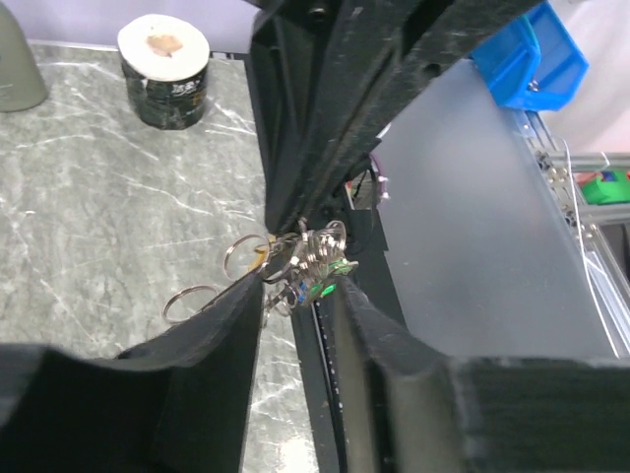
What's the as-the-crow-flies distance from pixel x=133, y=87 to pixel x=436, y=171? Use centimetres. ~46.5 cm
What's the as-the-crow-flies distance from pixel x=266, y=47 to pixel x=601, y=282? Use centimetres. ~73.4 cm
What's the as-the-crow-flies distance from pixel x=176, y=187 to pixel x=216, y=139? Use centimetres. ~9.7 cm
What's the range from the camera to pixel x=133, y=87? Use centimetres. ~46.7 cm
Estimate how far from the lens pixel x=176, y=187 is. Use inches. ~19.5 in
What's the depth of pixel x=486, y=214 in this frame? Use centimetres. ~63.8 cm
